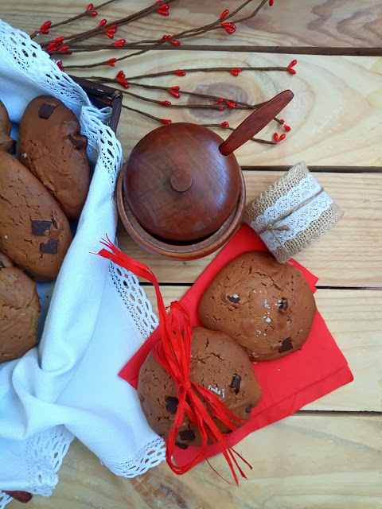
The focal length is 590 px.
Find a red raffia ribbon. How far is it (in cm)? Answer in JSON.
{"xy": [179, 374], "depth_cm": 44.1}
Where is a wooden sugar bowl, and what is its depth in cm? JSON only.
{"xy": [187, 185], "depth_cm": 40.3}
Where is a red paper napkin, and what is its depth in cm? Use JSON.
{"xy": [272, 375], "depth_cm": 49.2}
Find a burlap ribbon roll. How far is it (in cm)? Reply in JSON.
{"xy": [292, 213], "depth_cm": 44.9}
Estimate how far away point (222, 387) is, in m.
0.45
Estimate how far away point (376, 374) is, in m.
0.50
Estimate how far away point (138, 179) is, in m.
0.42
